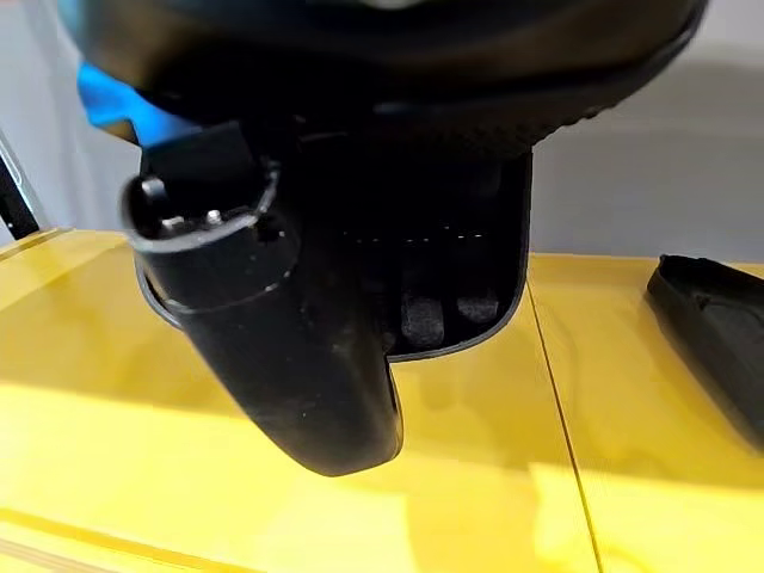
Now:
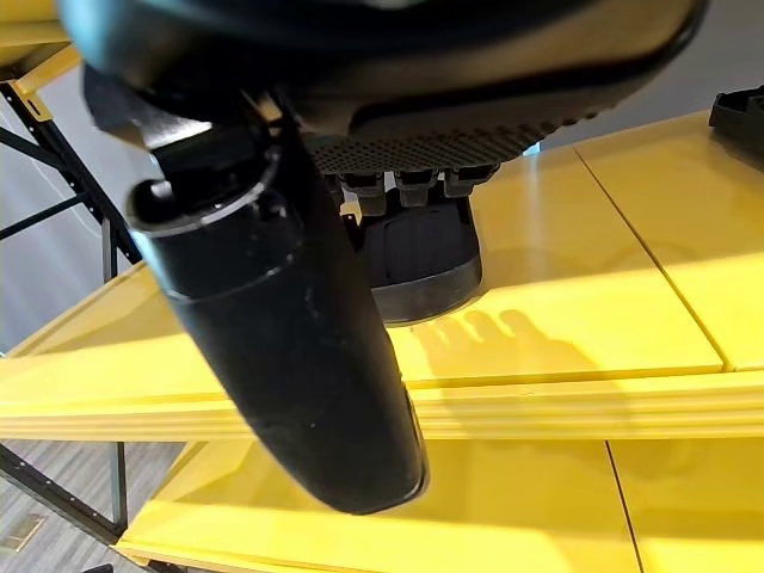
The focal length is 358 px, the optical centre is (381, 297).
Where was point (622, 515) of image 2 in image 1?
out of view
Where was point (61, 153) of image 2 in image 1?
out of view
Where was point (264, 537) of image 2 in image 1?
out of view
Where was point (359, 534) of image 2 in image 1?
out of view
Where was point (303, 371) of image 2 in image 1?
on the gripper
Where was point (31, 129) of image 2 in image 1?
out of view
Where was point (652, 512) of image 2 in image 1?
out of view
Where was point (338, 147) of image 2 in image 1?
on the gripper
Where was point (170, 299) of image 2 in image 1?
on the gripper
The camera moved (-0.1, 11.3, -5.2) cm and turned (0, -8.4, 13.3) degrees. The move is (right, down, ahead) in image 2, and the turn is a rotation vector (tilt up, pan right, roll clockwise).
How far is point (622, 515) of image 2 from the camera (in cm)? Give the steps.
Same point in image 1: out of view, so can't triangulate
Depth ≈ 45.8 cm
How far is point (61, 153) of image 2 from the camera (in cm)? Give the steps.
Same point in image 1: out of view, so can't triangulate
Depth ≈ 61.8 cm
